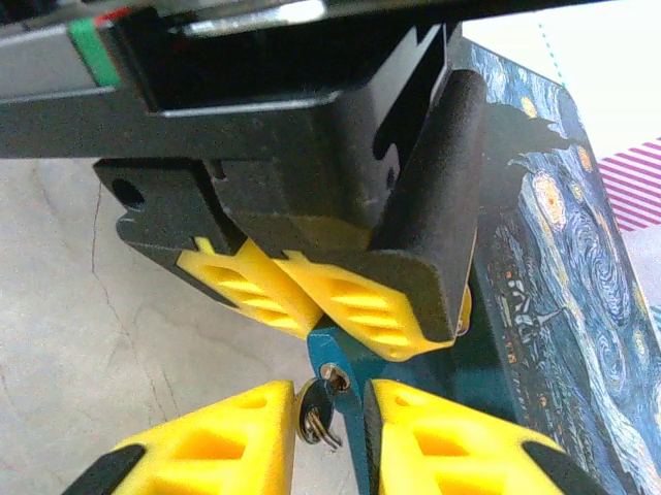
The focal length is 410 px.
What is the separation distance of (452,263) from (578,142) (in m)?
0.20

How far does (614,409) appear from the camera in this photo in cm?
15.9

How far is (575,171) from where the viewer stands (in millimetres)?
204

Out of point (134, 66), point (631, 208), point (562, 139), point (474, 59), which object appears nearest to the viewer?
point (134, 66)

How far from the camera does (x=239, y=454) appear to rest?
7.2 centimetres

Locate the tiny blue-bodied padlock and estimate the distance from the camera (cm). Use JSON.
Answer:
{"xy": [339, 353], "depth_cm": 10.0}

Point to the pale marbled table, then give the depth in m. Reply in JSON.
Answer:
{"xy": [93, 309], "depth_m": 0.123}

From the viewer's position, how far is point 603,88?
43.1 cm

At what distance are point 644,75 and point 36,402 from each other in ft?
1.79

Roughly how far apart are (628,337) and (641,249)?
1.066ft

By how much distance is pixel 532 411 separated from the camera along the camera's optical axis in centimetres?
12.3

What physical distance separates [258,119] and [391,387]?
0.204ft

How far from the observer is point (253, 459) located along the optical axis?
0.06 metres

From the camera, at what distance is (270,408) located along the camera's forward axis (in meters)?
0.08

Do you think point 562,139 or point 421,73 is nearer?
point 421,73

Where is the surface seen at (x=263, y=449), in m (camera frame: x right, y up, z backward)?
(-0.010, -0.031, -0.063)

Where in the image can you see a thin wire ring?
[320, 425]

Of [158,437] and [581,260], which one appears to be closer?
[158,437]

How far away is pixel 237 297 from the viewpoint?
0.09 metres

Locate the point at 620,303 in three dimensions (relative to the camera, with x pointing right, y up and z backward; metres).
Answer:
(0.143, -0.027, -0.195)
